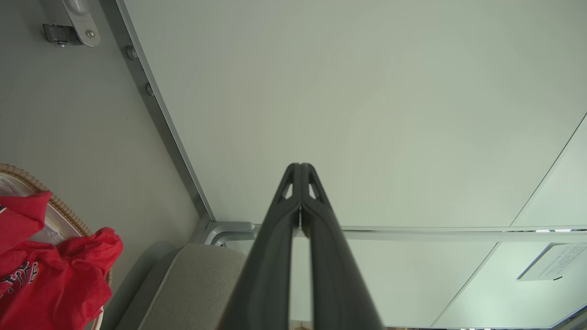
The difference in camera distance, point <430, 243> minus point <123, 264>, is 258 mm.
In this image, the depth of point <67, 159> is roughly 436 mm.
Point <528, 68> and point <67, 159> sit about 1003 mm from each other.
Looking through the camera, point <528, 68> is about 460 mm away.
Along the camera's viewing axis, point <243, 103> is 599 mm out.
